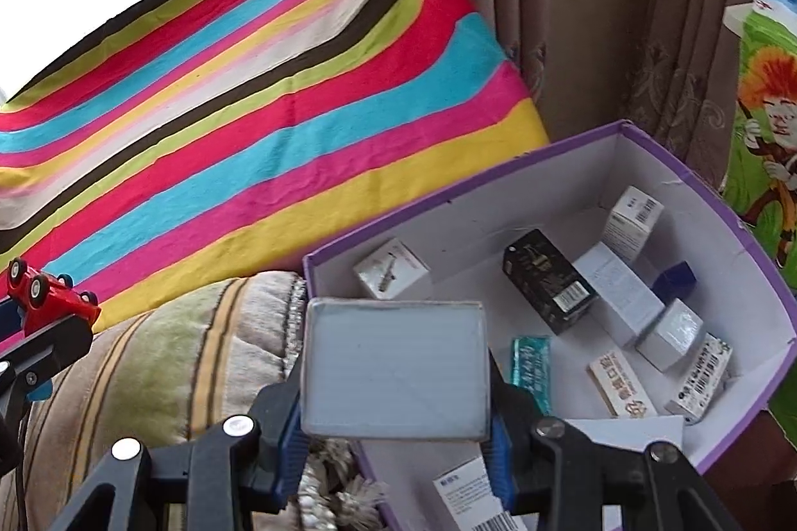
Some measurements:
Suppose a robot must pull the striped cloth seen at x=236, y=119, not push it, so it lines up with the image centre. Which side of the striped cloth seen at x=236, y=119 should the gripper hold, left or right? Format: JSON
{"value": "right"}
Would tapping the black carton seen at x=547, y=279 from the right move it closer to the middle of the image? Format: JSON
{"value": "yes"}
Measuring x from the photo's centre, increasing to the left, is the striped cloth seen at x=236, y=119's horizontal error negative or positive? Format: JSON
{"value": "positive"}
